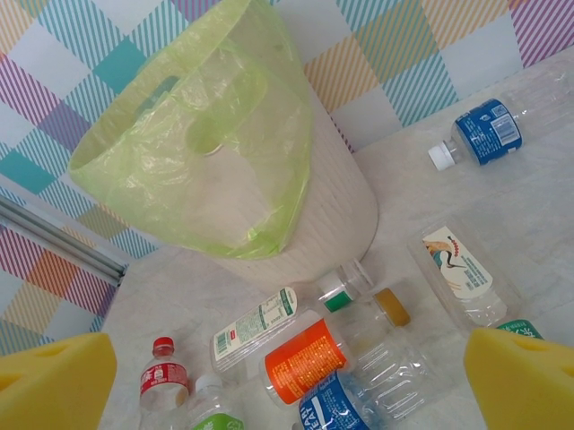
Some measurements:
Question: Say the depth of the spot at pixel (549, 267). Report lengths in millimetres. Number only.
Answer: 315

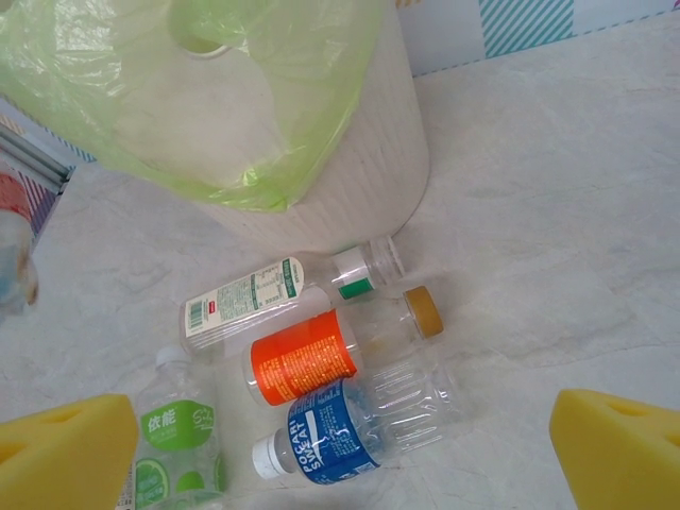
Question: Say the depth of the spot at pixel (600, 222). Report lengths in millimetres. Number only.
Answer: 332

